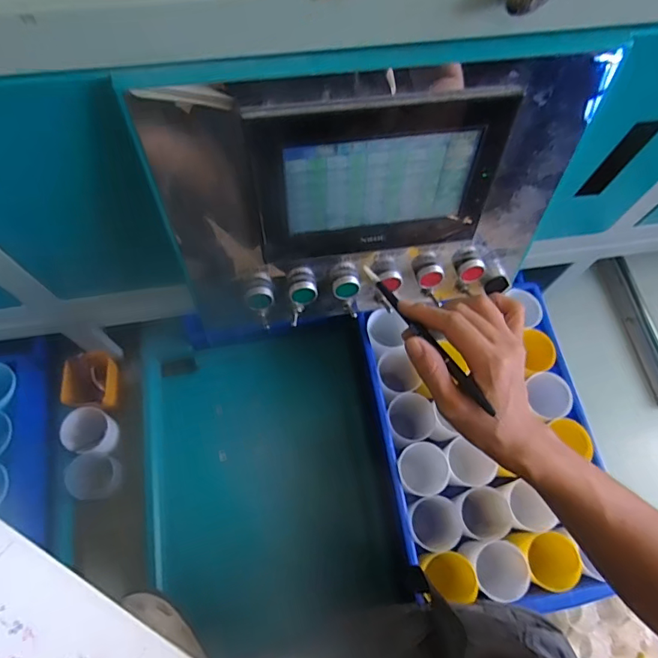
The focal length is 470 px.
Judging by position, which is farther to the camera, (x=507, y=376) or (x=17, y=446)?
(x=17, y=446)

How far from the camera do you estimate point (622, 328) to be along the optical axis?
0.836 m

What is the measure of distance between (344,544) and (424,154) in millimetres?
504

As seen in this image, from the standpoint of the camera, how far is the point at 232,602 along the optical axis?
1.946 feet

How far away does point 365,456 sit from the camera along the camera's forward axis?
66.9 centimetres

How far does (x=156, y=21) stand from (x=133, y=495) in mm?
628

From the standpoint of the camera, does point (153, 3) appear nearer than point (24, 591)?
No

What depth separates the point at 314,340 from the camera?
73.6 centimetres

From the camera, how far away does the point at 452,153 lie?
37.4 cm

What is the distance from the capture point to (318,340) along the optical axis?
2.410 feet

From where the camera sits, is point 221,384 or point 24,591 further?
point 221,384

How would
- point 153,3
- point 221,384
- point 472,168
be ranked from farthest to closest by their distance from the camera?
point 221,384 → point 472,168 → point 153,3

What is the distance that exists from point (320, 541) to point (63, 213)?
0.503 meters

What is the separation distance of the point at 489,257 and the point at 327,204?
216mm

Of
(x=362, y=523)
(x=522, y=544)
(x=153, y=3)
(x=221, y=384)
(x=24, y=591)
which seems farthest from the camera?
(x=221, y=384)

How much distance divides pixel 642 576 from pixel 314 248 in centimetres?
36.4

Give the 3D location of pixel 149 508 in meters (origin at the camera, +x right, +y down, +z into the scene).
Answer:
(-0.243, 0.243, 0.636)

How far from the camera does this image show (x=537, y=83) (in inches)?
13.60

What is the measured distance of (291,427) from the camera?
0.706 metres

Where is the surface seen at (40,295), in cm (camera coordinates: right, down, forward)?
(-32.2, -3.8, 52.3)

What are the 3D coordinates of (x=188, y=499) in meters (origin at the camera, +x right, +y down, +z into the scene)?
(-0.196, 0.239, 0.655)

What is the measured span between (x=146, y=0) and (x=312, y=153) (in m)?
0.138

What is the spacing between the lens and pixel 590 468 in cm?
35.7
